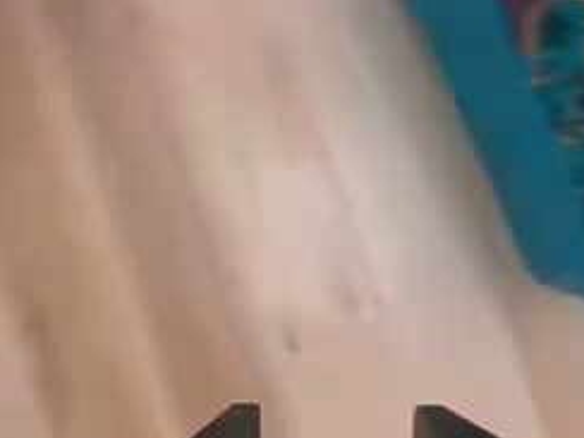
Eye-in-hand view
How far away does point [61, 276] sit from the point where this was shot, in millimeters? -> Measured from the camera, point [61, 276] is 279 millimeters away.
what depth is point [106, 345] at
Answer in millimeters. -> Relative to the camera, point [106, 345] sits at a depth of 278 millimeters.
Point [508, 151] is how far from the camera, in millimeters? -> Relative to the camera, point [508, 151] sits at a depth of 276 millimeters.
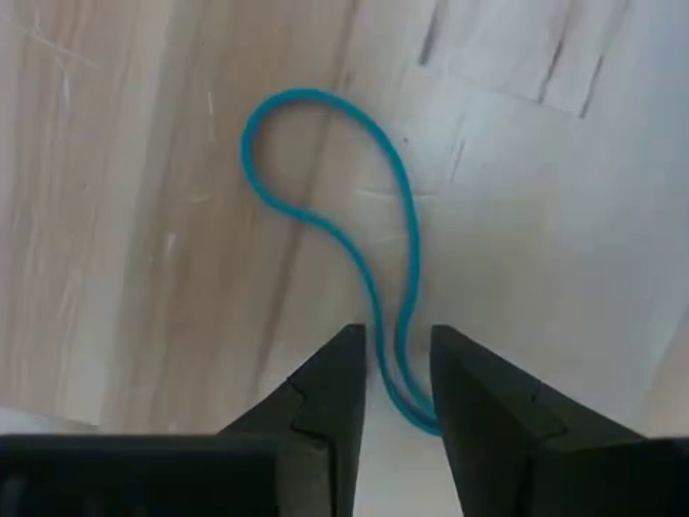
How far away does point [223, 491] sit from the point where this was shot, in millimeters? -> Measured from the camera, point [223, 491] is 36 millimeters away.
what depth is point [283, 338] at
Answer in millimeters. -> Relative to the camera, point [283, 338] sits at a depth of 100 millimeters.
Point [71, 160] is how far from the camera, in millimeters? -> Relative to the camera, point [71, 160] sits at a depth of 87 millimeters.
